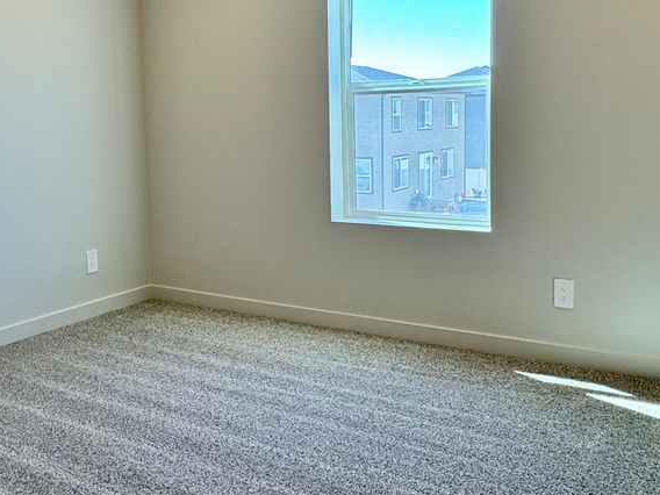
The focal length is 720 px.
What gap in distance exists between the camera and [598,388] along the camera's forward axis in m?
3.00

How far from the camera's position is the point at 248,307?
409 centimetres

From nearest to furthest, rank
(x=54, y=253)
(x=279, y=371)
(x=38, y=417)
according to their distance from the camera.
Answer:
1. (x=38, y=417)
2. (x=279, y=371)
3. (x=54, y=253)

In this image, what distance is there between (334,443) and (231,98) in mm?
2102

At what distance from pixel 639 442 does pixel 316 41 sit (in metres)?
2.29

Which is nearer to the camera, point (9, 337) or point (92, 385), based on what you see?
point (92, 385)

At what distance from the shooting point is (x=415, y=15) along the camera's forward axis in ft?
11.3

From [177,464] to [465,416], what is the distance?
1063 mm

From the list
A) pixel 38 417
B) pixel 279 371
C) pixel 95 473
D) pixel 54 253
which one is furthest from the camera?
pixel 54 253

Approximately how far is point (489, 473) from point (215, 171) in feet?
7.69

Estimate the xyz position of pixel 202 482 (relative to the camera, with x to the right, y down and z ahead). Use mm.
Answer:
(-390, 708, 2232)

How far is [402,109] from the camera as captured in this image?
357 centimetres

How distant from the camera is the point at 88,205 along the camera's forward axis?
155 inches

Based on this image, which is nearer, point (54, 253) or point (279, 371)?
point (279, 371)

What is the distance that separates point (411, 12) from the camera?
3464 millimetres

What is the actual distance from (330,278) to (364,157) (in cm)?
66

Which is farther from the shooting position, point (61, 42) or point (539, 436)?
point (61, 42)

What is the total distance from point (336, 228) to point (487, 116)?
0.96 metres

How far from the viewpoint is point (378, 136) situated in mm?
3685

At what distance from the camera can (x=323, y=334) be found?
375 cm

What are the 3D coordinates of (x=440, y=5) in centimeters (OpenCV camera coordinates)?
(52, -115, 337)

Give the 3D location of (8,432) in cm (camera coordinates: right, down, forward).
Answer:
(-114, 66, 255)

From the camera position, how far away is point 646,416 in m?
2.73
